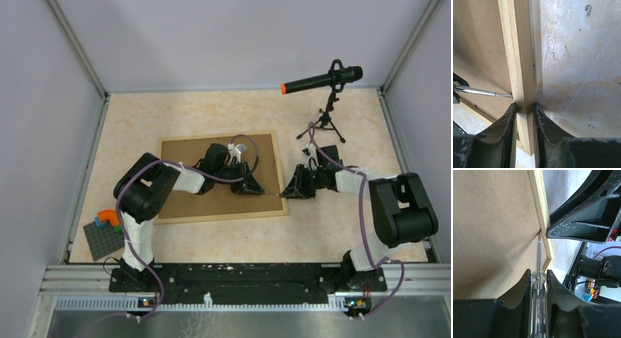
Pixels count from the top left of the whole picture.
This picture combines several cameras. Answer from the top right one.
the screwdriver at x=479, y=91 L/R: Left.
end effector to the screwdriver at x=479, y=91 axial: 21 millimeters.
